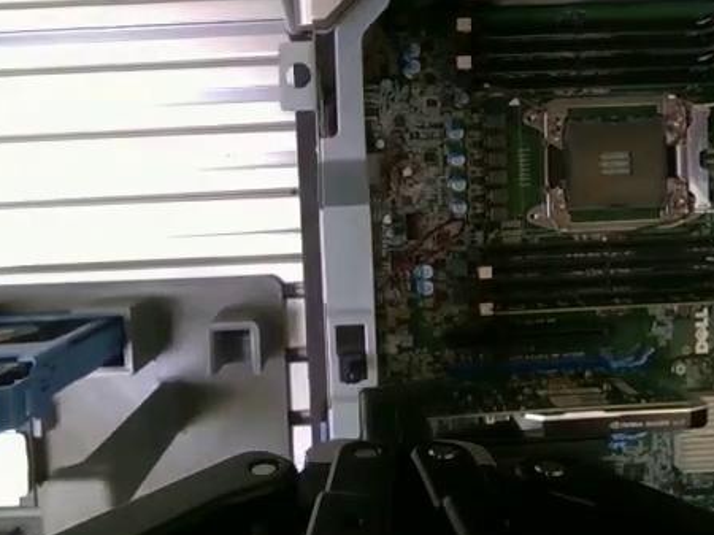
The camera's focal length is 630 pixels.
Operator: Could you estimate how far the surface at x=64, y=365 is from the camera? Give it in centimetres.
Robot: 27.2 centimetres
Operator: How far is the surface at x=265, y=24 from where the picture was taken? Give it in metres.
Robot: 0.365 metres
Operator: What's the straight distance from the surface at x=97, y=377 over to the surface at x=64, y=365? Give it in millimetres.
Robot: 109 millimetres
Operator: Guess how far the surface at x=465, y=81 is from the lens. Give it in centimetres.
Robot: 35.0 centimetres
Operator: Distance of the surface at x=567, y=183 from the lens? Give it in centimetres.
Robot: 35.6 centimetres
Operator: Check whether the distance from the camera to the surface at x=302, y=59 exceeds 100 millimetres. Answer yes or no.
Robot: yes
